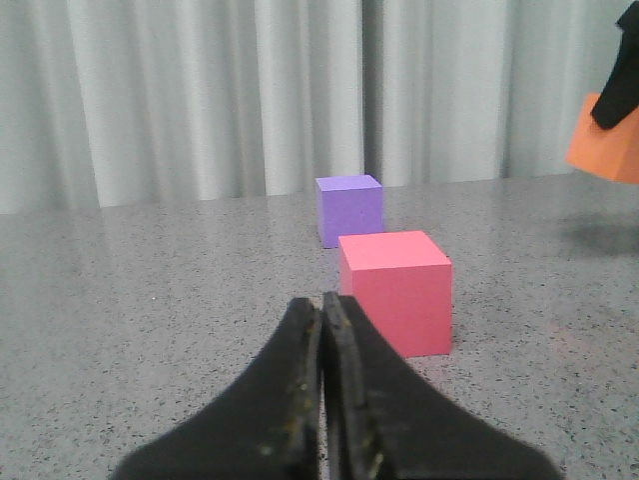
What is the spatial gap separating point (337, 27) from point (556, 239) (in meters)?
0.396

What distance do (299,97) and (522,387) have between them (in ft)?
1.715

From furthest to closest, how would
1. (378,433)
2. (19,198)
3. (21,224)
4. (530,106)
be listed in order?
(530,106) → (19,198) → (21,224) → (378,433)

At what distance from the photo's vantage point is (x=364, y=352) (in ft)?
0.292

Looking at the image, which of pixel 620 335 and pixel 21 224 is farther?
pixel 21 224

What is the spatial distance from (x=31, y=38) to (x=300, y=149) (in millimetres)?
381

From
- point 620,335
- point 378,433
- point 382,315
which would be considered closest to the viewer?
point 378,433

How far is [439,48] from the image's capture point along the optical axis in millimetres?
720

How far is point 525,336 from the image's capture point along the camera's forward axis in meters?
0.322

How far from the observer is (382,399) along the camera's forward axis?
2.84 inches

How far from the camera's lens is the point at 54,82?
26.18 inches

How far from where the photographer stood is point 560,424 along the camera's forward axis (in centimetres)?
24.4

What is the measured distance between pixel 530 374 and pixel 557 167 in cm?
57.3

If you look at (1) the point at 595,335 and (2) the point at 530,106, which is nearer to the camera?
(1) the point at 595,335

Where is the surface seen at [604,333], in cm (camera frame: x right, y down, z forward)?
(18.4, 7.5, 32.1)

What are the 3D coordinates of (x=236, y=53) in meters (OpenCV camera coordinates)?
(-0.117, -0.227, 0.681)

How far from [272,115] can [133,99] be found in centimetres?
19.0

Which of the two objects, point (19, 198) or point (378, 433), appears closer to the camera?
point (378, 433)

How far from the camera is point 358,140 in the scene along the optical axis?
2.336ft

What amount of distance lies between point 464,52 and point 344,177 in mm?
323

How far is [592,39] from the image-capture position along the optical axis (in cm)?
72.0

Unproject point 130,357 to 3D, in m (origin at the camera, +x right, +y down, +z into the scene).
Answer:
(-0.122, 0.090, 0.318)

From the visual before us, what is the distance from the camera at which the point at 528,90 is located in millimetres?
753
